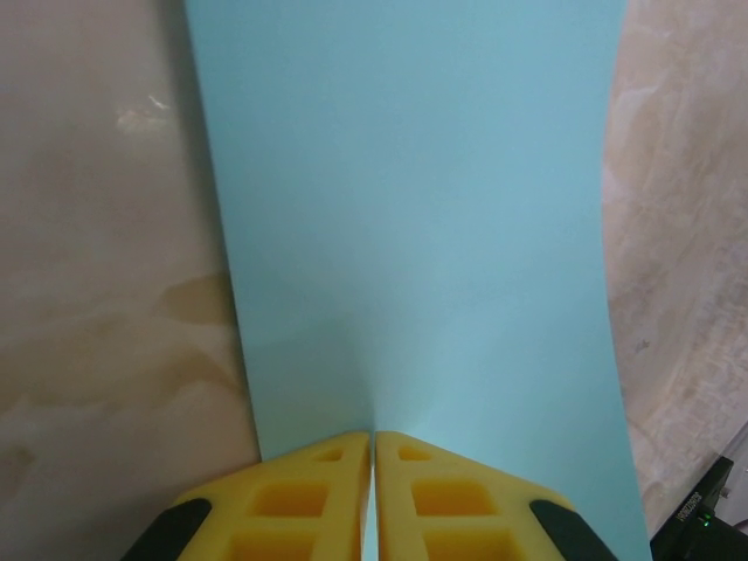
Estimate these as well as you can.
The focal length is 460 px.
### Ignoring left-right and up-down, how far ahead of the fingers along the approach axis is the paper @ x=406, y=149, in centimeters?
0.8 cm

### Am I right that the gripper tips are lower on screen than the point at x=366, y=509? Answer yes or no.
No

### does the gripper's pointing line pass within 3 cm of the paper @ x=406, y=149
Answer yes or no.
No

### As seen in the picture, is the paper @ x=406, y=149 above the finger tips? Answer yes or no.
Yes

